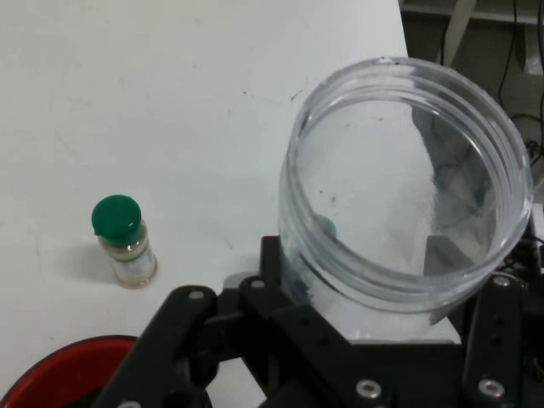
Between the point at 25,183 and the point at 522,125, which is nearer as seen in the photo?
the point at 25,183

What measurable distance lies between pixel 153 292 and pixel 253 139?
7.96 inches

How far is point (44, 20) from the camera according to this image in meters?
0.652

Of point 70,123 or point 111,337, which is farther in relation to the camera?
point 70,123

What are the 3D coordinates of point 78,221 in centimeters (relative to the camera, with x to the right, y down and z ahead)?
(-18.8, 1.7, 50.2)

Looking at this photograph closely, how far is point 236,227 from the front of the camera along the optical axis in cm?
50.8

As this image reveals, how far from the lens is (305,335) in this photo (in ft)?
0.367

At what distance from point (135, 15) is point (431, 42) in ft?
3.516

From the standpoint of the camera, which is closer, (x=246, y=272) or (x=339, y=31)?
(x=246, y=272)

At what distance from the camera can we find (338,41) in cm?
66.3

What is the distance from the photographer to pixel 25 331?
0.442 meters

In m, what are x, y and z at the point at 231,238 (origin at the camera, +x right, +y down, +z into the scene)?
(-0.040, 0.034, 0.501)

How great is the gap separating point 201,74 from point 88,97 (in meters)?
0.131

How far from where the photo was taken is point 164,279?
0.474 metres

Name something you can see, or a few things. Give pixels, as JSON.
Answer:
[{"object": "jar", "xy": [399, 188]}]

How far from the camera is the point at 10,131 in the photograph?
55.5 cm

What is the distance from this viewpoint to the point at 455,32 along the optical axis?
3.955 feet

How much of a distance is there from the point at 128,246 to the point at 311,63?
35.2 centimetres
